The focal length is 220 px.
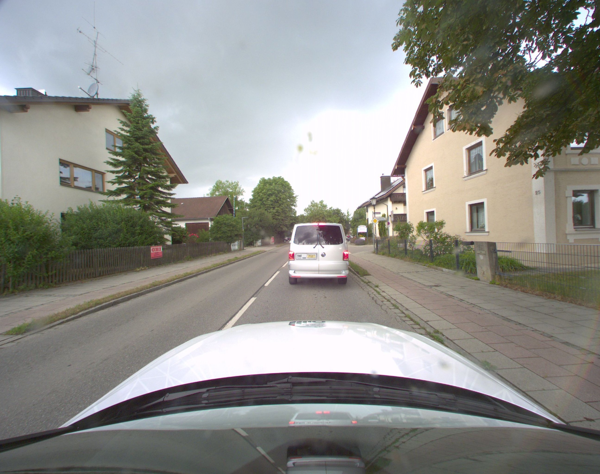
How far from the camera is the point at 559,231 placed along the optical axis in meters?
7.98

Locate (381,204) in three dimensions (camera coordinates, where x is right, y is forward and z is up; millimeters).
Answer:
(12795, 37015, 4990)

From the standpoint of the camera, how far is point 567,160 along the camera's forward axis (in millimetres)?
7931

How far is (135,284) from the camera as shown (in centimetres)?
727

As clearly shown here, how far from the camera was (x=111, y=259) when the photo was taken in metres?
8.82

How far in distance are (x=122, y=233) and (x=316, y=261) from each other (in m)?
9.51

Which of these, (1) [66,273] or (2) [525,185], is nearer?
(1) [66,273]

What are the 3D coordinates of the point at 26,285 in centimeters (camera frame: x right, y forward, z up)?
(-753, 607, -133)

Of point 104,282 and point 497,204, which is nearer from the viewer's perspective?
point 104,282

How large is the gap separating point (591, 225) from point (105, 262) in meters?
18.0

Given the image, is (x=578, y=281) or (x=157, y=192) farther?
(x=157, y=192)

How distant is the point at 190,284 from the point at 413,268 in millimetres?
8479

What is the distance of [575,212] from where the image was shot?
339 inches

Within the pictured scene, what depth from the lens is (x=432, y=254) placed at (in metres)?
9.31

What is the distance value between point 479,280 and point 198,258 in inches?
606

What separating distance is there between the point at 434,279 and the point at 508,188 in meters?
5.79

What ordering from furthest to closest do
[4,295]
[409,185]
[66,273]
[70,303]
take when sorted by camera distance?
1. [409,185]
2. [66,273]
3. [4,295]
4. [70,303]

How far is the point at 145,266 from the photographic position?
10.6 metres

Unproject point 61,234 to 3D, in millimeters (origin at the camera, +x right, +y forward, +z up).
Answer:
(-7398, 6854, 34)

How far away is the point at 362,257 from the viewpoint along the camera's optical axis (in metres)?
14.4

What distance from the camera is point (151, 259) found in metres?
11.1

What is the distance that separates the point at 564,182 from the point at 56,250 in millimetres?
16968

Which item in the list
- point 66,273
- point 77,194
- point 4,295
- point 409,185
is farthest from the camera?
point 409,185
